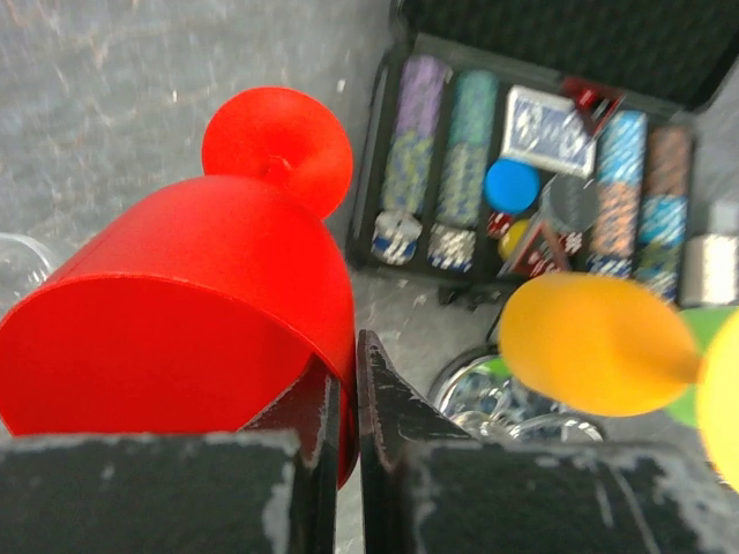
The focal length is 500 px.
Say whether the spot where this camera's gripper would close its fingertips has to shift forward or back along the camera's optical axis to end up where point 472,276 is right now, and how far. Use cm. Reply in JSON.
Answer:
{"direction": "forward", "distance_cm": 29.5}

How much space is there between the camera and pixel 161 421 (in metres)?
0.153

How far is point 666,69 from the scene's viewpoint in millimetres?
489

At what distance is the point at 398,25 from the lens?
44.0 cm

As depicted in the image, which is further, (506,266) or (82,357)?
(506,266)

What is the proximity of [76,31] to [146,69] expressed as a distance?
2.68 inches

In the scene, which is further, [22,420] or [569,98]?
[569,98]

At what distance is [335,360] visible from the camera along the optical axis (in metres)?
0.110

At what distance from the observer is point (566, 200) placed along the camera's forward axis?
46.2 centimetres

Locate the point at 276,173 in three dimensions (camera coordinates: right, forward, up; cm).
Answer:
(-4.3, 23.1, 4.8)

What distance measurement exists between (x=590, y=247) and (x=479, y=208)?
0.115 m

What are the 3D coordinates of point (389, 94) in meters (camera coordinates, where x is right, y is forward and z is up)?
(0.018, 0.441, 0.162)

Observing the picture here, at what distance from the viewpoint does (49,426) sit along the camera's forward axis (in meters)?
0.127

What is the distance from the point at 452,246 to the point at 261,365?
288 millimetres

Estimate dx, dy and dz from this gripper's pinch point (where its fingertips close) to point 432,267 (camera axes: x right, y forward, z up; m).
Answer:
(0.059, 0.290, 0.028)

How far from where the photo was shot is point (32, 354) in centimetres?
12.3

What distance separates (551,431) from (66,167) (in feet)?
1.688

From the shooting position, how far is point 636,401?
9.23 inches

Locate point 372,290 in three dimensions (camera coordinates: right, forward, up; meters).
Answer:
(0.002, 0.482, -0.013)

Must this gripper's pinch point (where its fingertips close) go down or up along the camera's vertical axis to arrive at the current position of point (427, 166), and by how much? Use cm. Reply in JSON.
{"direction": "up", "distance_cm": 11.5}

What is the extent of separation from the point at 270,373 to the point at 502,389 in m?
0.356

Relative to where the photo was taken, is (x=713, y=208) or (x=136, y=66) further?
(x=713, y=208)

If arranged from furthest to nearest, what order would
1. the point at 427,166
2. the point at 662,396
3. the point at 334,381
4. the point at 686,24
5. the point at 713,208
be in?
the point at 713,208, the point at 686,24, the point at 427,166, the point at 662,396, the point at 334,381

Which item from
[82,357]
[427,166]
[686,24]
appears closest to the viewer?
[82,357]

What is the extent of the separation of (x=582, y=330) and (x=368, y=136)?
284 millimetres

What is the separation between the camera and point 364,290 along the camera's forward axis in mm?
480

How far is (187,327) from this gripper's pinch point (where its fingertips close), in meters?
0.060
